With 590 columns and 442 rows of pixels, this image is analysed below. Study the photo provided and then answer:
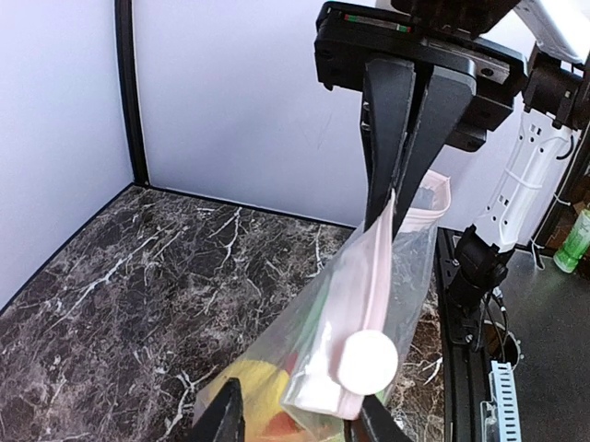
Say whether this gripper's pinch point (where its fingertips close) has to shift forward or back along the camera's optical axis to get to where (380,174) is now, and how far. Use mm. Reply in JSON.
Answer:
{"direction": "forward", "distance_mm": 28}

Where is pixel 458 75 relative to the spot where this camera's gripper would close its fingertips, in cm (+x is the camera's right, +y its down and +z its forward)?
(6.7, -11.3, 1.3)

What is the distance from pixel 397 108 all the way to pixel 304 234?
19.91 inches

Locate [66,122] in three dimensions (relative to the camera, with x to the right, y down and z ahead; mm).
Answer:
(-437, -199, 499)

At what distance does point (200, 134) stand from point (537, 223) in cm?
82.1

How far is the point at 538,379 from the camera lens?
0.348 meters

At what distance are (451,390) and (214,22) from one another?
758 mm

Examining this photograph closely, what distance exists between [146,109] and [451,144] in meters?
0.707

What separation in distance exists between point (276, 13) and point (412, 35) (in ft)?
1.648

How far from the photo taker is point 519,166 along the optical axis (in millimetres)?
324

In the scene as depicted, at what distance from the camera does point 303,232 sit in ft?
2.029

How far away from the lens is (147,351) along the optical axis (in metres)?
0.382

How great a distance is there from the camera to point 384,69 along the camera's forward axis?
11.3cm

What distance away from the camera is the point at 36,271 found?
0.479 meters

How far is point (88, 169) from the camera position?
59.0cm

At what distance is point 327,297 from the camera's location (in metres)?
0.089

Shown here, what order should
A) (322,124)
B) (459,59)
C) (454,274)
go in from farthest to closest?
(322,124) > (454,274) > (459,59)

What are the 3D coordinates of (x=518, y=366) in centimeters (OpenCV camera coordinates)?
(36.9, 22.9, 37.5)

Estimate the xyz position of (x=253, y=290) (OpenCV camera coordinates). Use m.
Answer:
(-0.054, 0.108, 0.492)

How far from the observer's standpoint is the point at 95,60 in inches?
20.54

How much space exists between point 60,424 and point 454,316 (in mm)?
597

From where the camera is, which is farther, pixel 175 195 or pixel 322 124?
pixel 175 195

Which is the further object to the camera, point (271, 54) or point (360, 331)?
point (271, 54)

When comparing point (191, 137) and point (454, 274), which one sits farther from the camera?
point (191, 137)

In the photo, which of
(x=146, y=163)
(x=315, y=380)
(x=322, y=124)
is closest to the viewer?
(x=315, y=380)

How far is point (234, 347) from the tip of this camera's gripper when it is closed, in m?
0.344

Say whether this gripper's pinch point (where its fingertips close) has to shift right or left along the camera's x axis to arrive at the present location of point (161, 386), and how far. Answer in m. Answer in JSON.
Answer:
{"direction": "left", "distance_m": 0.163}
